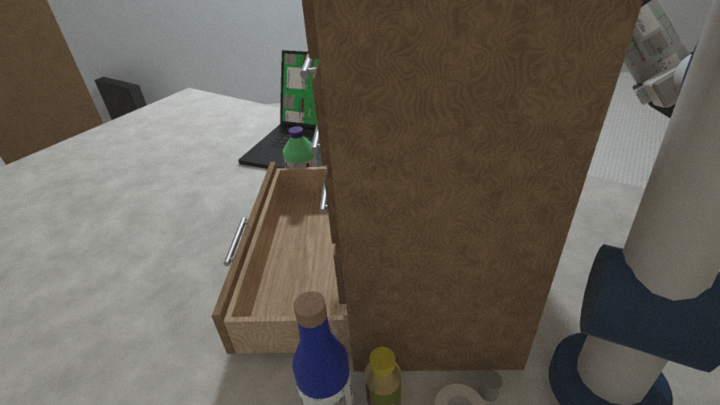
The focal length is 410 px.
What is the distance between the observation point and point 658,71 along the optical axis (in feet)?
2.052

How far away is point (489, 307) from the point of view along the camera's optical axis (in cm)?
49.3

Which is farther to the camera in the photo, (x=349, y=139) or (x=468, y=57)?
(x=349, y=139)

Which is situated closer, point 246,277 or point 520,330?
point 520,330

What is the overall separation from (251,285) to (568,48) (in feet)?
1.755

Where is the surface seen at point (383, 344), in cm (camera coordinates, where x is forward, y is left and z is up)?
(54.0, -3.1, -18.6)

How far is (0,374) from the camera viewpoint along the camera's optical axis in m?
0.606

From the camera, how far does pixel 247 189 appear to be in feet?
3.185

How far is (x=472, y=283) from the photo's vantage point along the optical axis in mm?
469

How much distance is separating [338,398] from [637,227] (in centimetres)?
35.4

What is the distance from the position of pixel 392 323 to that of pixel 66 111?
147.1 centimetres

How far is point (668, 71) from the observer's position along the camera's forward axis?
1.858ft

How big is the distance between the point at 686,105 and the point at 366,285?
0.349 metres

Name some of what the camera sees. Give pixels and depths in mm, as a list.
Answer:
- bottle [382,378]: 478 mm
- cylinder [490,385]: 522 mm

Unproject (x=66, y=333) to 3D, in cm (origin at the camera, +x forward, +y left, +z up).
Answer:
(66.0, 47.1, -21.0)

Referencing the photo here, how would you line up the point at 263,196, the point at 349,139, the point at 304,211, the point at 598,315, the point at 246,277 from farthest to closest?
the point at 304,211 > the point at 263,196 > the point at 246,277 > the point at 598,315 > the point at 349,139

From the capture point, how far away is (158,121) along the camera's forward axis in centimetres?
131.4

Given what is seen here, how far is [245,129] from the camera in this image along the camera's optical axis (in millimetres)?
1233
